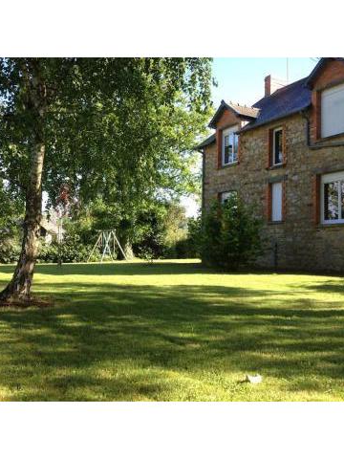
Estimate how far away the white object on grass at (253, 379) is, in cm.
360.5
